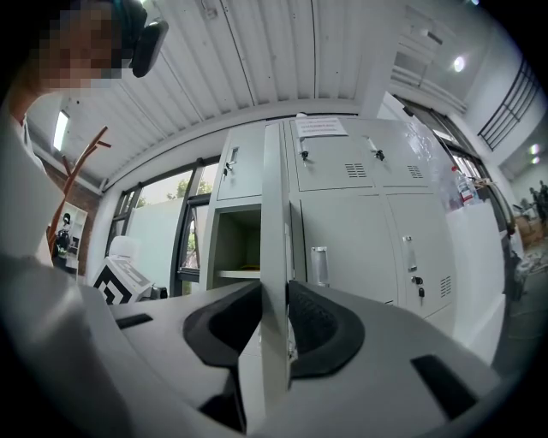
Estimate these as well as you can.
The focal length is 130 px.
Between the spot at pixel (295, 248) and the spot at pixel (324, 159), how much farther out is the latter?

3.7 inches

How far off is the spot at pixel (295, 248) from the spot at pixel (339, 114)?

66.7 inches

How far does the spot at pixel (250, 115) sit from the spot at pixel (167, 223)?

66.2 inches

